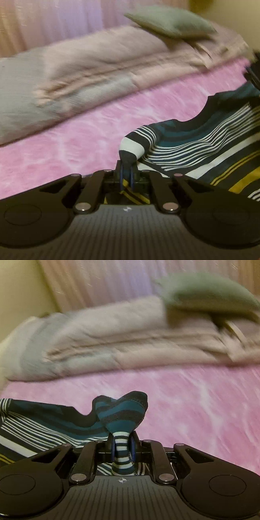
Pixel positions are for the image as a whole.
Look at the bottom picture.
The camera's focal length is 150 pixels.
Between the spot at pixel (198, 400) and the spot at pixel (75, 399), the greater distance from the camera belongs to the spot at pixel (75, 399).
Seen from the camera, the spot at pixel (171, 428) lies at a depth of 13.5 in.
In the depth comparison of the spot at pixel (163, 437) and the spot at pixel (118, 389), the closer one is the spot at pixel (163, 437).
